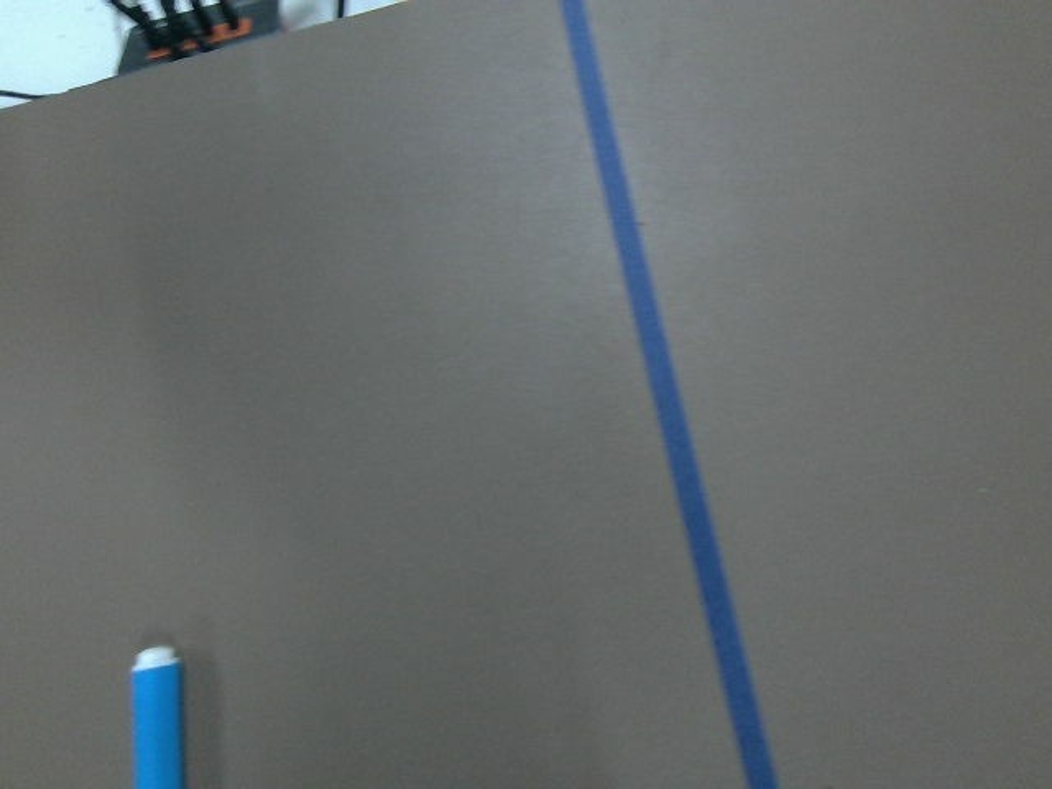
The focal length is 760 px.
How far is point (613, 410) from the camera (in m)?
0.291
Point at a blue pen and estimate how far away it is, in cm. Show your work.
Pixel: (158, 669)
Endpoints: (134, 718), (181, 717)
Size in the image = √((181 - 134)² + (718 - 717)²) = 47 px
Actual size ≈ 1.7 cm
Depth = focal length × actual size / size in the image = 760 × 1.7 / 47 = 27.5 cm
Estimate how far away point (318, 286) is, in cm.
31.0
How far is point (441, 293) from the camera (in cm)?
30.6
